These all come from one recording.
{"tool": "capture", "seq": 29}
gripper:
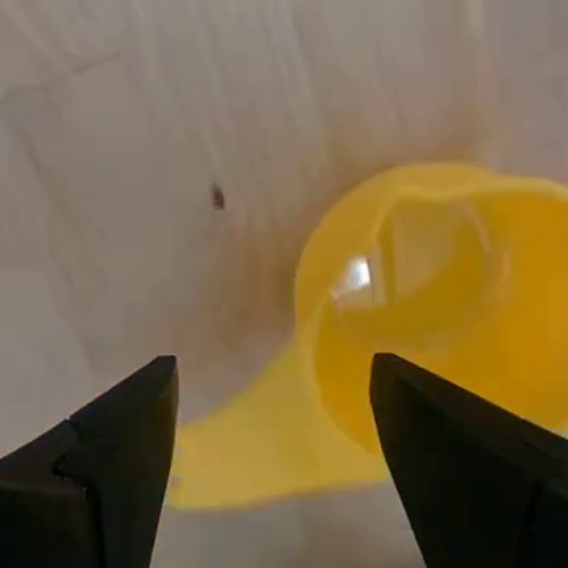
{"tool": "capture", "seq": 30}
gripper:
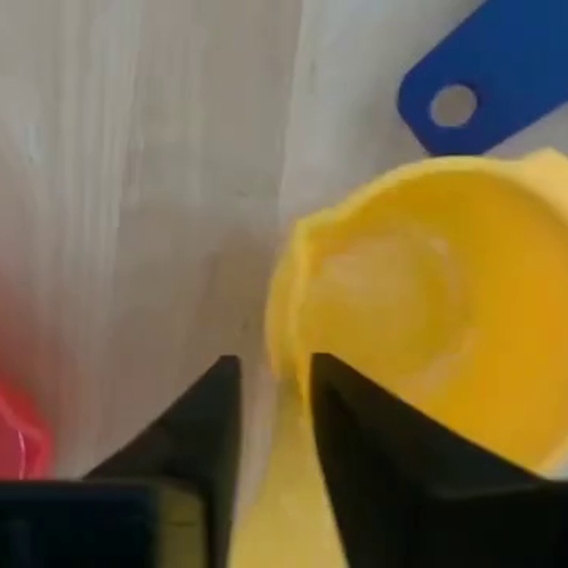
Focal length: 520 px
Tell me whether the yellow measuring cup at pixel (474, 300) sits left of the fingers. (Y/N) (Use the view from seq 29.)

N

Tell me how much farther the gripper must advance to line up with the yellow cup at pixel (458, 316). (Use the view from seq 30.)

Roughly 0.037 metres

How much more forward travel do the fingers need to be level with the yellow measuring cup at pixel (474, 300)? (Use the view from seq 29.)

Roughly 0.046 metres

